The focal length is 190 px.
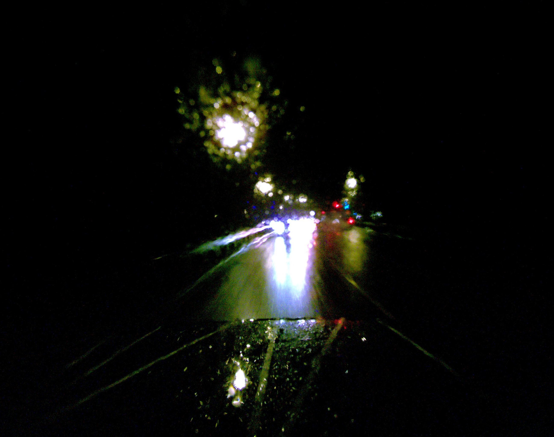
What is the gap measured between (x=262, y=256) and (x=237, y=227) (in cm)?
1246

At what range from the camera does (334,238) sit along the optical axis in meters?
14.6

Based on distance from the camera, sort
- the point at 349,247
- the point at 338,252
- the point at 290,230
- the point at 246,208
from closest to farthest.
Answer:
the point at 338,252 → the point at 349,247 → the point at 290,230 → the point at 246,208

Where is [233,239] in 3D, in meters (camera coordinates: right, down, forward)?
(-2.36, 1.04, 10.42)

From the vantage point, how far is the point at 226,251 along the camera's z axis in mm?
9701

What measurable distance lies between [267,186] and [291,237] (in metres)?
26.2

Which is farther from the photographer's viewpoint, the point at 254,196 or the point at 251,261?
the point at 254,196

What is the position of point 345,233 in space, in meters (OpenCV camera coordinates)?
(7.88, 1.50, 22.72)

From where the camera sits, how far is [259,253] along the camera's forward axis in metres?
9.40

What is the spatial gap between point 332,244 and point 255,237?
7.17 meters

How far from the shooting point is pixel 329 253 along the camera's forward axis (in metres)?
8.79

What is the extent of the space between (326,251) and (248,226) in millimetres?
16368

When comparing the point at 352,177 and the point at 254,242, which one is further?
the point at 352,177

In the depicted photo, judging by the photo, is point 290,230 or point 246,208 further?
point 246,208

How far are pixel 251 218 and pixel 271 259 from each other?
2077 centimetres

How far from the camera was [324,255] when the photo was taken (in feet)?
26.9

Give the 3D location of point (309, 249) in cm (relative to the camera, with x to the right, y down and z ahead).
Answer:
(160, 147, 981)

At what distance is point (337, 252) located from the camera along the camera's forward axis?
901 centimetres

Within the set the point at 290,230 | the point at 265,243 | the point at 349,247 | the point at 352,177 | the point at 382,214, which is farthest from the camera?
the point at 352,177

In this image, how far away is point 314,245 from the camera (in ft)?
36.7

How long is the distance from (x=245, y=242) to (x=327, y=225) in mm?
8523

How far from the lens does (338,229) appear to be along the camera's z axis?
23.0m

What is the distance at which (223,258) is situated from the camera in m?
8.20
